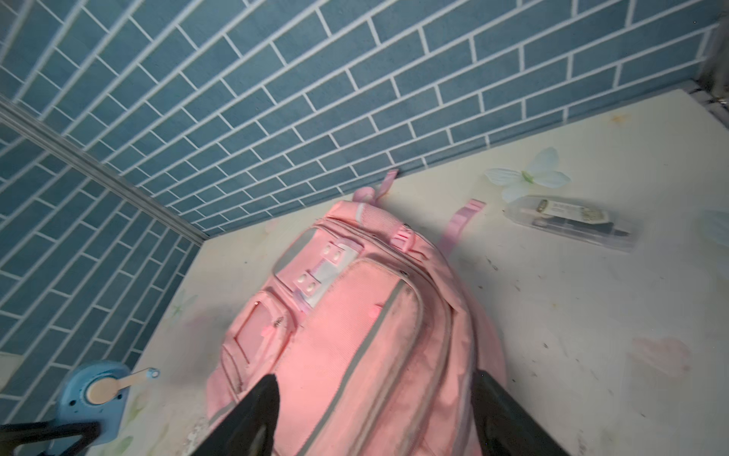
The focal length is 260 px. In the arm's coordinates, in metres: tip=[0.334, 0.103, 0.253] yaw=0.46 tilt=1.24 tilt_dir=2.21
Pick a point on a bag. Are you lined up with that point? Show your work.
Bag: pixel (355, 335)
Going straight down, the gripper lands at: (464, 437)
Error right in the picture ≈ -0.096 m
Error up in the picture ≈ 0.092 m
Picture right, in the arm's axes = (cos(yaw), sin(yaw)) = (cos(0.46), sin(0.46)) = (0.896, 0.444)
Picture up, in the arm's axes = (-sin(yaw), cos(yaw)) = (-0.444, 0.896)
Move = error right * picture right + error up * picture up = -0.096 * (0.896, 0.444) + 0.092 * (-0.444, 0.896) = (-0.127, 0.040) m
Target = tip + move = (0.334, 0.103) + (-0.127, 0.040) = (0.207, 0.143) m
Length of the move = sqrt((-0.127)^2 + 0.040^2) = 0.133 m
Lined up (within 0.02 m)? 0.133 >= 0.02, so no
